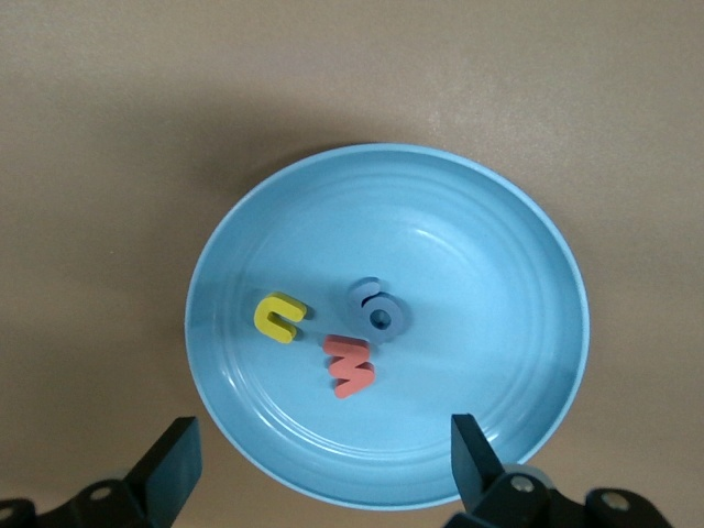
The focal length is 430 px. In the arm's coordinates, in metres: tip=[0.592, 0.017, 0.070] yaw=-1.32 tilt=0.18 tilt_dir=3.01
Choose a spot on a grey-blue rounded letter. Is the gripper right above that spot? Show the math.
Grey-blue rounded letter: pixel (377, 309)
Going straight down, the gripper lands at: (340, 344)
Error right in the image ≈ 0.019 m
Error up in the image ≈ 0.019 m
Image right, in the arm's axes = (cos(yaw), sin(yaw)) = (cos(-1.32), sin(-1.32)) = (0.248, -0.969)
Image up, in the arm's axes = (-sin(yaw), cos(yaw)) = (0.969, 0.248)
Move = error right · image right + error up · image up = 0.019 · (0.248, -0.969) + 0.019 · (0.969, 0.248) = (0.023, -0.014) m
Goal = tip + move = (0.592, 0.017) + (0.023, -0.014) = (0.615, 0.003) m
Length of the move = √(0.023² + (-0.014)²) = 0.027 m
Lined up (within 0.02 m)? 0.027 ≥ 0.02, so no
